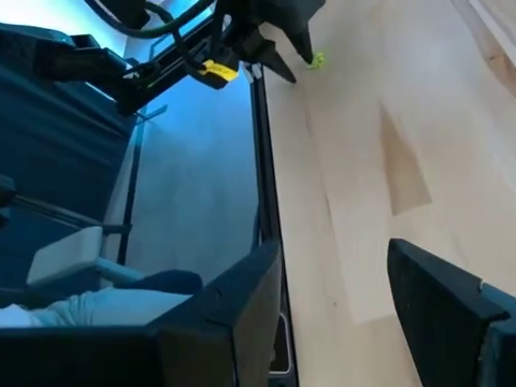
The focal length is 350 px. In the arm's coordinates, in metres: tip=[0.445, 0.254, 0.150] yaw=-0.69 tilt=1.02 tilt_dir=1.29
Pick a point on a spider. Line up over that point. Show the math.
Spider: pixel (318, 60)
Going straight down, the gripper lands at: (455, 326)
Error right in the picture ≈ -0.085 m
Error up in the picture ≈ 0.292 m
Picture right, in the arm's axes = (cos(yaw), sin(yaw)) = (cos(-0.69), sin(-0.69)) = (0.771, -0.637)
Picture up, in the arm's axes = (-sin(yaw), cos(yaw)) = (0.637, 0.771)
Move = error right · picture right + error up · picture up = -0.085 · (0.771, -0.637) + 0.292 · (0.637, 0.771) = (0.120, 0.279) m
Target = tip + move = (0.445, 0.254) + (0.120, 0.279) = (0.565, 0.533) m
Distance to move = √(0.120² + 0.279²) = 0.304 m
Already lined up (within 0.02 m)? 0.304 ≥ 0.02, so no
